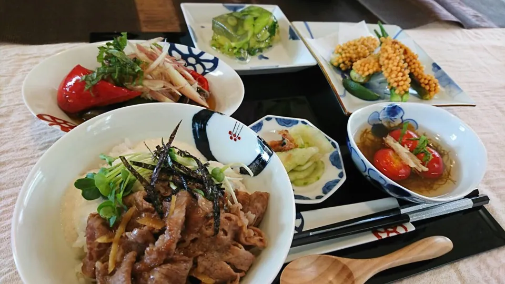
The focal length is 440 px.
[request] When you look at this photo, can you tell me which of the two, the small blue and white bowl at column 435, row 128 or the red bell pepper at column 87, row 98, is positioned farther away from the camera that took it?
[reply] The small blue and white bowl is the more distant one.
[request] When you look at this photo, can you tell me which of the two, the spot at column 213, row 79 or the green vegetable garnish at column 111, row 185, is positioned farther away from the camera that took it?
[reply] The spot at column 213, row 79 is the more distant one.
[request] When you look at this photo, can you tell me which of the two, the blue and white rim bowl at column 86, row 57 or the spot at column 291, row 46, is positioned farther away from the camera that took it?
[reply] The spot at column 291, row 46 is the more distant one.
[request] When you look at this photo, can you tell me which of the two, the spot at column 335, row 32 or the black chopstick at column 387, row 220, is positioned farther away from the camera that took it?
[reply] The spot at column 335, row 32 is the more distant one.
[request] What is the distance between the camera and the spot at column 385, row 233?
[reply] Somewhere near 11.5 in.
